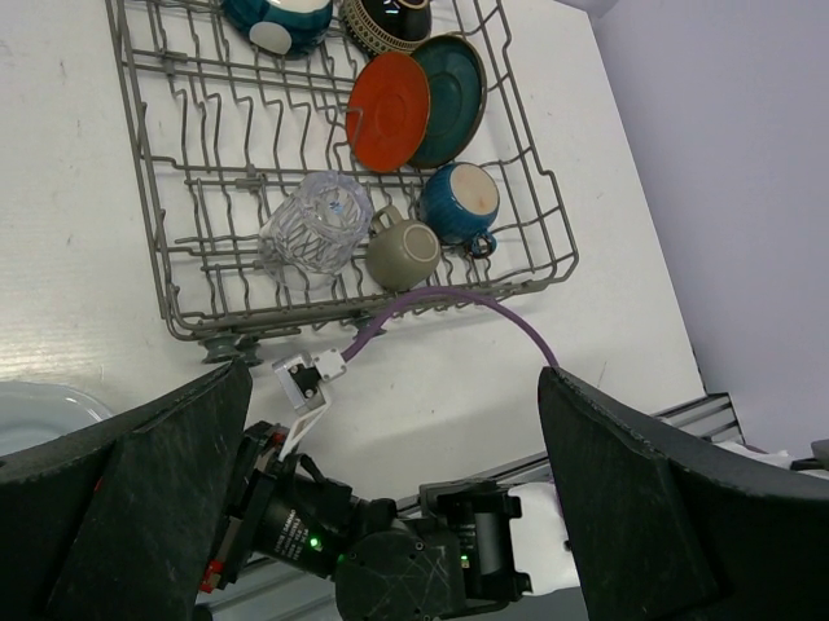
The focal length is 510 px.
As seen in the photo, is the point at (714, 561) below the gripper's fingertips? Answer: yes
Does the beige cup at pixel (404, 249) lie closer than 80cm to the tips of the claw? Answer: yes
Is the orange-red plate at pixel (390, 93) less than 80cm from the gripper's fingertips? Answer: yes
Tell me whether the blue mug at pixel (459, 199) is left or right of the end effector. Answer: right
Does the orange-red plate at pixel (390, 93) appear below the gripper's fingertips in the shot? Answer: no
